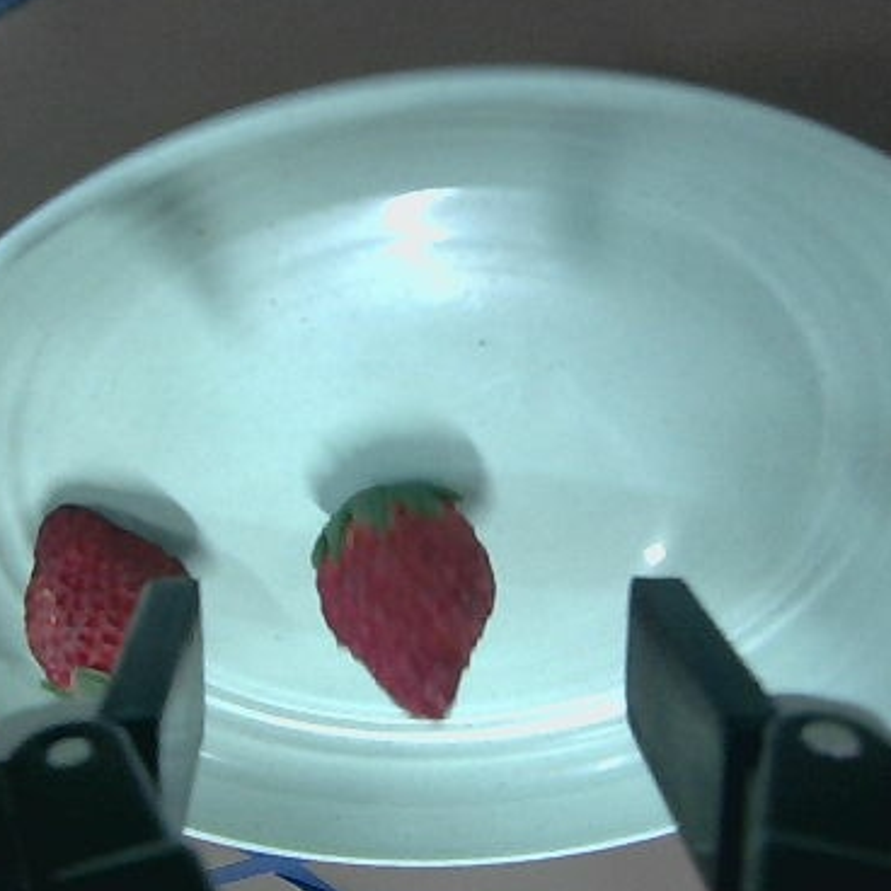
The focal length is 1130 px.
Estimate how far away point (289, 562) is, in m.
0.215
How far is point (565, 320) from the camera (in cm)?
17.5
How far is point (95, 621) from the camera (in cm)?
19.5
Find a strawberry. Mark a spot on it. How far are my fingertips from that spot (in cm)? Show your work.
Where the fingertips would meet: at (416, 627), depth ≈ 15.9 cm
Strawberry: at (405, 579), depth ≈ 19.6 cm
Ahead = object depth - fingertip depth = 19.6 - 15.9 = 3.7 cm
Right of the fingertips ≈ 0.1 cm
Down from the fingertips ≈ 0.1 cm
Distance = sqrt(ahead^2 + right^2 + down^2) = sqrt(3.7^2 + 0.1^2 + 0.1^2) = 3.7 cm
